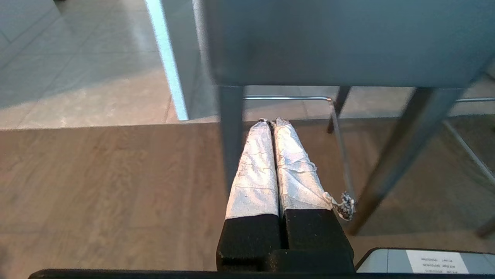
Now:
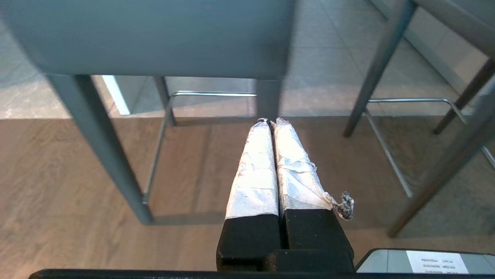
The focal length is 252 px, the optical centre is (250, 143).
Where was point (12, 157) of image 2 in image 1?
[78, 168]
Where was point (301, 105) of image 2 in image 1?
[356, 106]
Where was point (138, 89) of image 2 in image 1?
[190, 93]
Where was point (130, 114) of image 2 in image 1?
[188, 120]
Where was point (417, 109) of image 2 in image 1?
[469, 108]
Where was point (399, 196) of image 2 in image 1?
[475, 196]
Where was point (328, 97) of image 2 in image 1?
[380, 98]
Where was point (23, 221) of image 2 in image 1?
[108, 234]
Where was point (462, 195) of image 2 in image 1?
out of view
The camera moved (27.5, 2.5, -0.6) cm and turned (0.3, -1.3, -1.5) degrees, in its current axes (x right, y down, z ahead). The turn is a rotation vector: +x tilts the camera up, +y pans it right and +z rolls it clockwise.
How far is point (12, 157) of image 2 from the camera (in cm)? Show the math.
In image 1: (78, 168)
Lens distortion: too large to triangulate
Estimated depth: about 88.9 cm
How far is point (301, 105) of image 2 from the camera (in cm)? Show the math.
In image 1: (356, 106)
Lens distortion: small
With the camera's turn undone = (356, 106) rotated by (-0.3, 1.3, 1.5) degrees = (364, 110)
Shift in x = 364 - 301 = 63 px
Pixels from centre = 364 - 250 = 114 px
Depth = (focal length * move right - pixels from centre * move ahead) / shift = (252 * 27.5 - 114 * (-0.6)) / 63 = (6930 - (-68.4)) / 63 = 6998.4 / 63 = 111.1 cm
